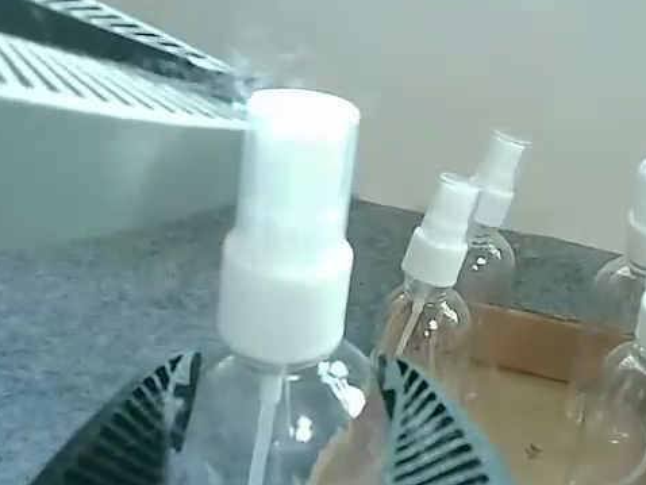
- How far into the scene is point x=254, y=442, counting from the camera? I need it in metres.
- 0.105 m
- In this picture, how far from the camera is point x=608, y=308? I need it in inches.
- 11.3 in
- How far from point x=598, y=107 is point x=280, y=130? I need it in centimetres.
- 39.8 cm
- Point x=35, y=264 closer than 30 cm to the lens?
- nope
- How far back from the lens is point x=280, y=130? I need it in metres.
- 0.088 m
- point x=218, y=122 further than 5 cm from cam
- yep
